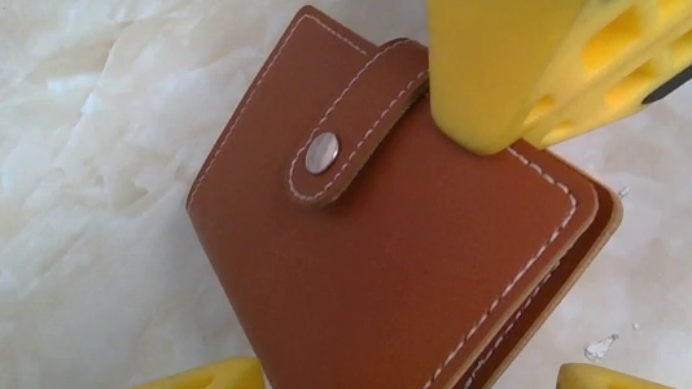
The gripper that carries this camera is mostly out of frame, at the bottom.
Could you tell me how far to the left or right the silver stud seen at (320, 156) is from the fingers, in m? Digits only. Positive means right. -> -0.019
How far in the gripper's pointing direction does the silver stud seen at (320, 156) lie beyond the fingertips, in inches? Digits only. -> 1.3
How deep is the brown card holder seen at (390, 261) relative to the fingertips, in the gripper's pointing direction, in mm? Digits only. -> 16
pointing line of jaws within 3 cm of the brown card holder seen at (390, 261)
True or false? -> True.
